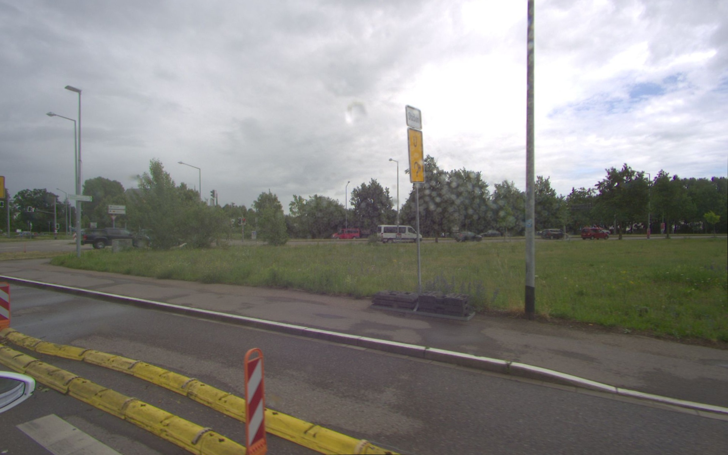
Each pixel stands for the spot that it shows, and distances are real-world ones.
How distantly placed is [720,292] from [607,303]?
2065mm

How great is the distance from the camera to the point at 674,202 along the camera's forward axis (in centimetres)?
5534

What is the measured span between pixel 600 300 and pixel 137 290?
34.4 feet

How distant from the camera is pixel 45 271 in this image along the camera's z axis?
45.3 ft

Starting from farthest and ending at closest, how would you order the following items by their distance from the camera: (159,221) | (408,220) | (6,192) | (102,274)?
1. (408,220)
2. (159,221)
3. (6,192)
4. (102,274)

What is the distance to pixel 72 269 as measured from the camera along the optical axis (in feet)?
46.6

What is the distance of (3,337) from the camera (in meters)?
19.4

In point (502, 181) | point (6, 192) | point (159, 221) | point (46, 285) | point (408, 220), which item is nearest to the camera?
point (46, 285)

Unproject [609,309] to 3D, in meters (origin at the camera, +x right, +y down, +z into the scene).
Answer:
(4.25, 1.25, 6.46)

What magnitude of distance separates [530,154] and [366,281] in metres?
4.80

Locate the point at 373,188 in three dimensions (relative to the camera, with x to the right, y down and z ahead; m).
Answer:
(1.61, -8.15, 68.21)

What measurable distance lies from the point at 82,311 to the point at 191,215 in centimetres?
1931

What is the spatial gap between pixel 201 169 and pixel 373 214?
3122 cm

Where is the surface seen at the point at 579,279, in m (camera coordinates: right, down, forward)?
(6.09, 1.23, 10.52)

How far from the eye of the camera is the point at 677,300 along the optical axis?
715cm

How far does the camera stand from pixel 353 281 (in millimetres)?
8642

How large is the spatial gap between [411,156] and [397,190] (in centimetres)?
3822

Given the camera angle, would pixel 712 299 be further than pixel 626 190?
No

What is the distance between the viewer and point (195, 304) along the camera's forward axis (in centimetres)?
766

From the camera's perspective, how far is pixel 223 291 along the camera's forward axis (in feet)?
29.6

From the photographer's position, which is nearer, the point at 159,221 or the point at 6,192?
the point at 6,192

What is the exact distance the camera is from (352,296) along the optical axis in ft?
26.6

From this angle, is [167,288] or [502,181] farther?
[502,181]
